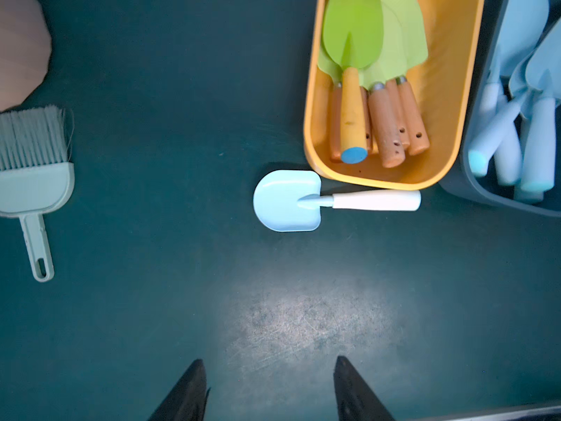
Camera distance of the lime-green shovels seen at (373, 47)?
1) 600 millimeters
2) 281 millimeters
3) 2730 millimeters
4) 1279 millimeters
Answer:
2)
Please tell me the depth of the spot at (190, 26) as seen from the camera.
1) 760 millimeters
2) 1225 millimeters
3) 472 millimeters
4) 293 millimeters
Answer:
4)
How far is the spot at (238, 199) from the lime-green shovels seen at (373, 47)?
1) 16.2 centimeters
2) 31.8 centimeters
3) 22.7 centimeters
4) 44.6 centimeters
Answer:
3)
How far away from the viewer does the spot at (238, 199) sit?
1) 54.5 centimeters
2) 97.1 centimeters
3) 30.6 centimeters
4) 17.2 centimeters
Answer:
3)
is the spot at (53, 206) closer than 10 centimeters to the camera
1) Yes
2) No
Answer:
2)
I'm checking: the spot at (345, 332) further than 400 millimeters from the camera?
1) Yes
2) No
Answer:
2)
